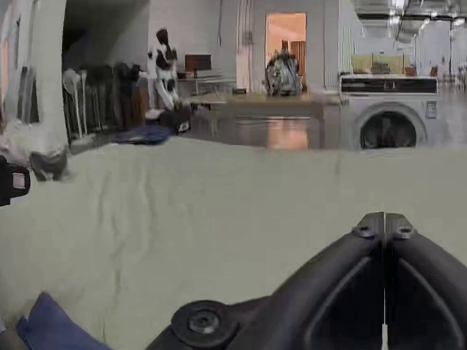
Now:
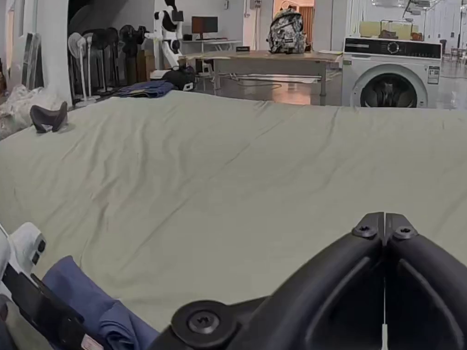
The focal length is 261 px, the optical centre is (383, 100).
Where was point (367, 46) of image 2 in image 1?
[363, 85]
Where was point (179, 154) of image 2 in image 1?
[188, 210]
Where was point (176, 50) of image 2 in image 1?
[170, 89]
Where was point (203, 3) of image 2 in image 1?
[196, 41]
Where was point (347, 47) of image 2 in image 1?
[343, 87]
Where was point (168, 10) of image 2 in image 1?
[161, 49]
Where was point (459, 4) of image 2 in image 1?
[448, 30]
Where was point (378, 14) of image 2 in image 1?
[368, 46]
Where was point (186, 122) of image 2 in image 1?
[189, 173]
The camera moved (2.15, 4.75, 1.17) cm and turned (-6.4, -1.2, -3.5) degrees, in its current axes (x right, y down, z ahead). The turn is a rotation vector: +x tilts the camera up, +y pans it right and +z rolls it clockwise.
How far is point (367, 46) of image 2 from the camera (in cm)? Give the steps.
Same point in image 1: (363, 85)
Lens distortion: small
With the camera's turn undone = (363, 85) rotated by (6.4, 1.2, 3.5) degrees = (370, 54)
Disparity in y = 54 - 46 = 8 px, too small to triangulate
Estimated depth ≈ 149.9 cm
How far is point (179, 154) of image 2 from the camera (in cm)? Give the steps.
Same point in image 1: (188, 210)
Lens distortion: too large to triangulate
Estimated depth ≈ 48.7 cm
